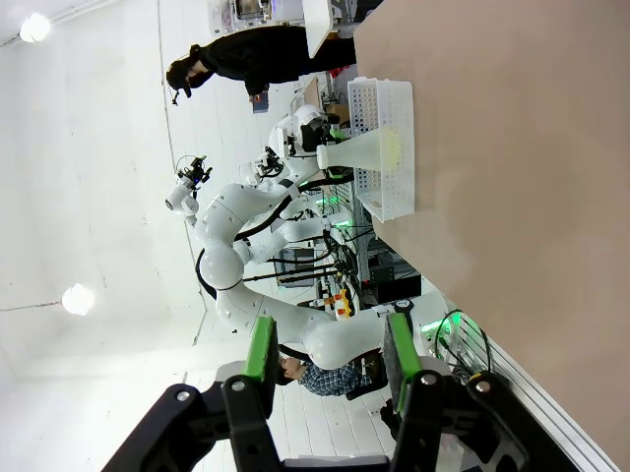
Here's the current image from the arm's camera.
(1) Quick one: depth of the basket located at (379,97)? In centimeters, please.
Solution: 62.4cm
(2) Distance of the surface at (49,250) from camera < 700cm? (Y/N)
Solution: Y
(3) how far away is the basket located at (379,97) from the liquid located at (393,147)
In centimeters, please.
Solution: 10.0cm
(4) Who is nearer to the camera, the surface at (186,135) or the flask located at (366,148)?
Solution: the flask located at (366,148)
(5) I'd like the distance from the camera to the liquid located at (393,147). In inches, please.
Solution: 26.2in
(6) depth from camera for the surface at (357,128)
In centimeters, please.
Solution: 83.8cm
